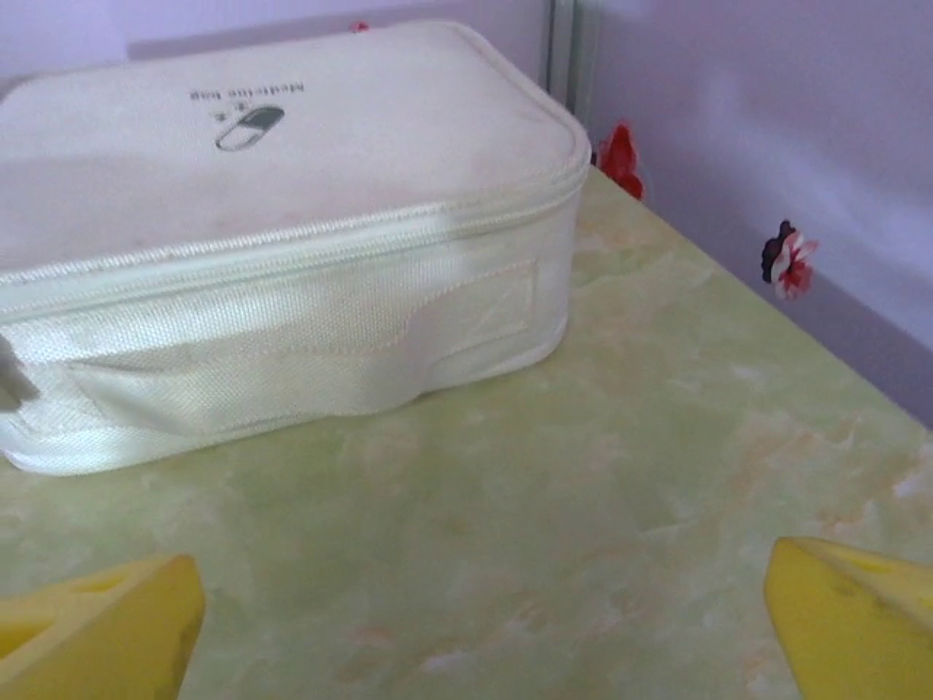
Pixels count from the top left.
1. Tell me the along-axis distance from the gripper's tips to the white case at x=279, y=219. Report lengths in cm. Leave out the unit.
11.4
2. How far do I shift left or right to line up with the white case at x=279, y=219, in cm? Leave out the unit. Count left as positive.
6.4
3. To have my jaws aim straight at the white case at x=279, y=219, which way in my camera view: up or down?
up
